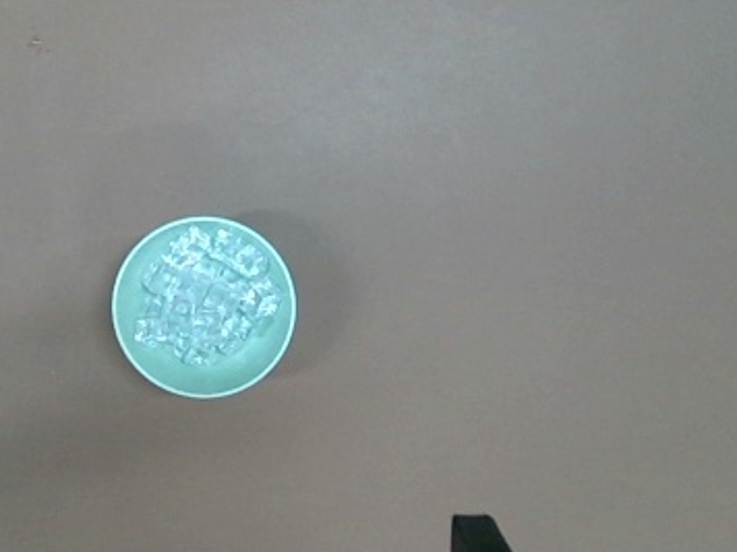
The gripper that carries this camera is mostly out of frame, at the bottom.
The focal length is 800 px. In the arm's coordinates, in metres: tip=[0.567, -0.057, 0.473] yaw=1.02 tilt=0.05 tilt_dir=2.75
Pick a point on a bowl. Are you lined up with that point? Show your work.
Bowl: pixel (230, 373)
Spot straight below the gripper: (255, 281)
Offset right in the picture: about -0.020 m
Offset up in the picture: about -0.069 m
Picture right, in the arm's axes = (cos(yaw), sin(yaw)) = (cos(1.02), sin(1.02)) = (0.523, 0.852)
Picture up, in the arm's axes = (-sin(yaw), cos(yaw)) = (-0.852, 0.523)
Move = offset right * picture right + offset up * picture up = -0.020 * (0.523, 0.852) + (-0.069) * (-0.852, 0.523) = (0.048, -0.053) m
New position = tip + move = (0.567, -0.057) + (0.048, -0.053) = (0.615, -0.110) m
Distance to move = sqrt(0.048^2 + (-0.053)^2) = 0.072 m
Lined up (within 0.02 m)? 0.072 >= 0.02, so no
